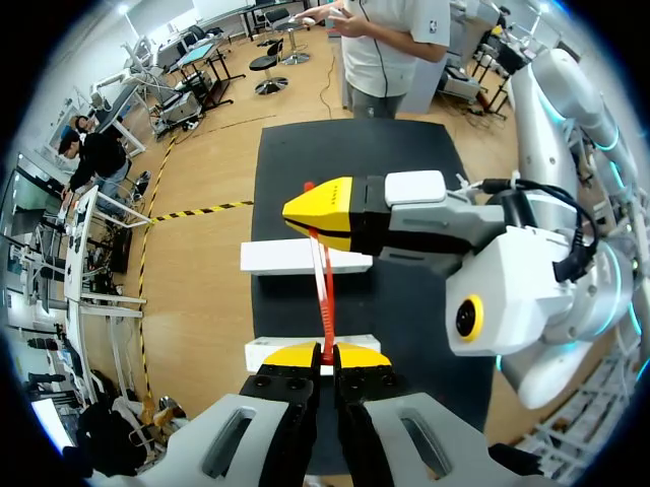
Checking: how far is the black table located at [406, 163] from my camera right now?
[A] 119.8 centimeters
[B] 237.3 centimeters
[C] 60.5 centimeters

C

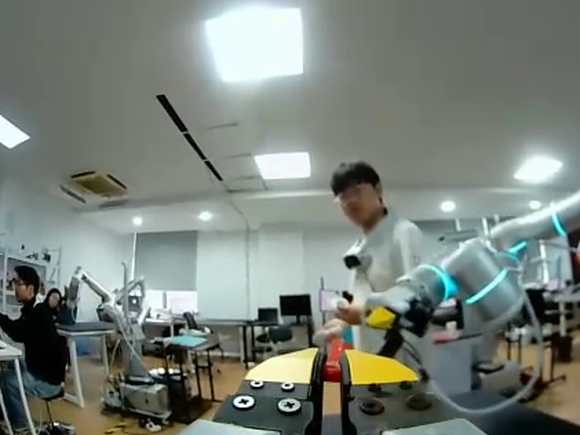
Checking: how far is the surface at [126, 175] from my camera right now?
[A] 333.8 centimeters
[B] 656.5 centimeters

A

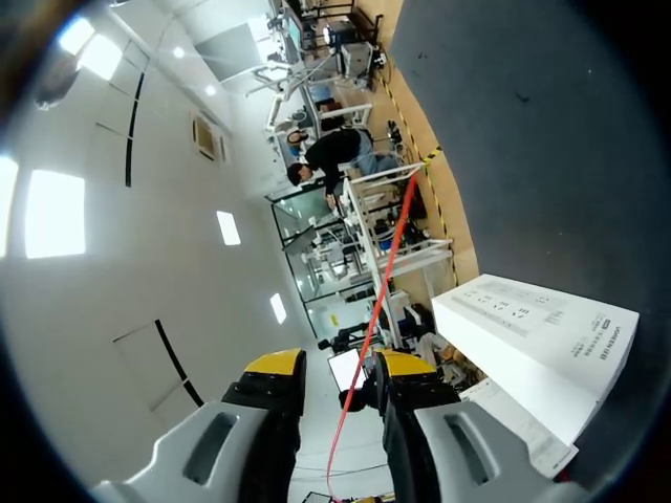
Checking: how far is the surface at [447, 286] from my camera right now?
[A] 212.8 centimeters
[B] 430.4 centimeters

A

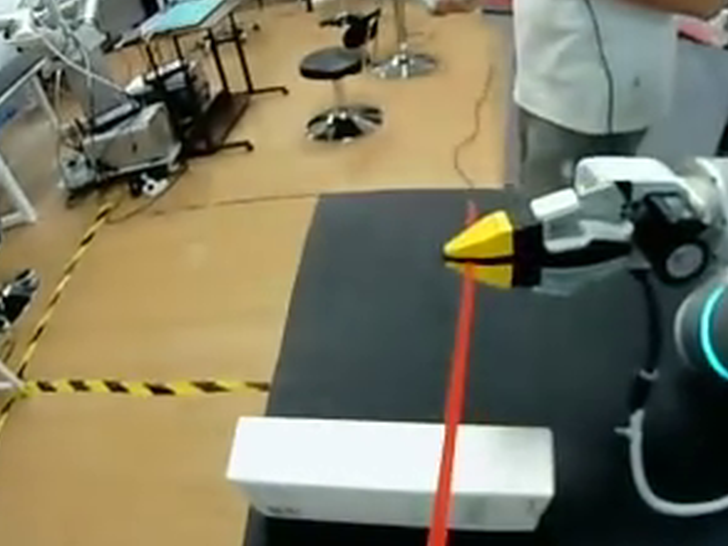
Checking: how far is the white box located at [391, 472] from my camera right now?
[A] 86.2 centimeters
[B] 184.6 centimeters
[C] 40.2 centimeters

C

